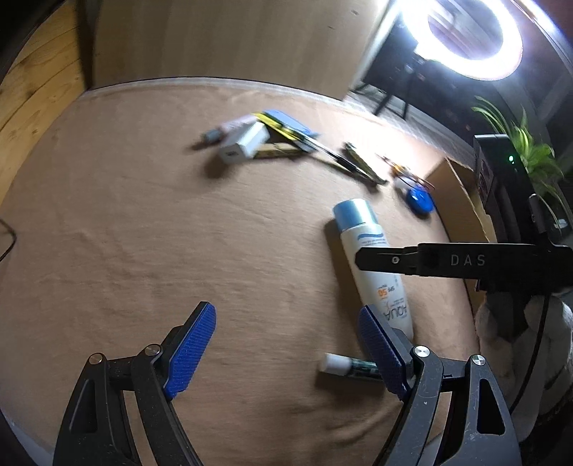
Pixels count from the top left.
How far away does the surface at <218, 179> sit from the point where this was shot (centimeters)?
20.5 cm

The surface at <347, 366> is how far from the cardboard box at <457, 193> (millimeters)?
284 mm

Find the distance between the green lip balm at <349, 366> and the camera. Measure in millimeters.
141 mm

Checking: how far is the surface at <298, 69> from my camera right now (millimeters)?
326 mm

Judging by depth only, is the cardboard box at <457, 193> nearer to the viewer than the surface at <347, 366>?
no

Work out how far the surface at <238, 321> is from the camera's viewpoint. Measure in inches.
6.0 in

